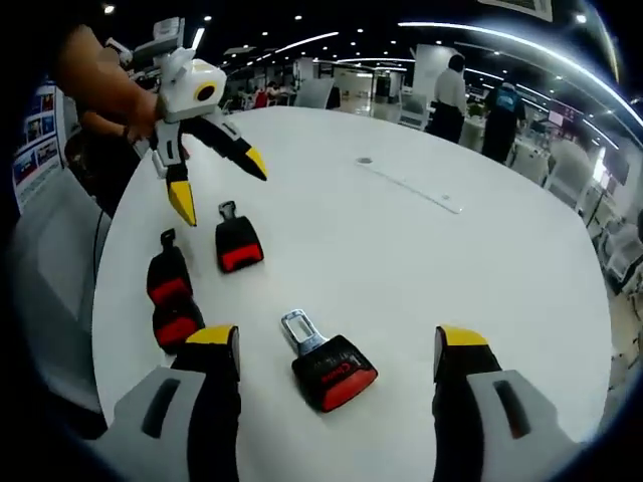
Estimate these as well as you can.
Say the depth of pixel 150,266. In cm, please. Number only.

18.6

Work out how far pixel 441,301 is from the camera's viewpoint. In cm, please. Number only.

19.7

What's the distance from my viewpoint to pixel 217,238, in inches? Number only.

9.0

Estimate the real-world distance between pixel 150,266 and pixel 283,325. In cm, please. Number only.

17.8

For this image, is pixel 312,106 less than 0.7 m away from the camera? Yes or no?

no

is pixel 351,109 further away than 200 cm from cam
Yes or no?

yes

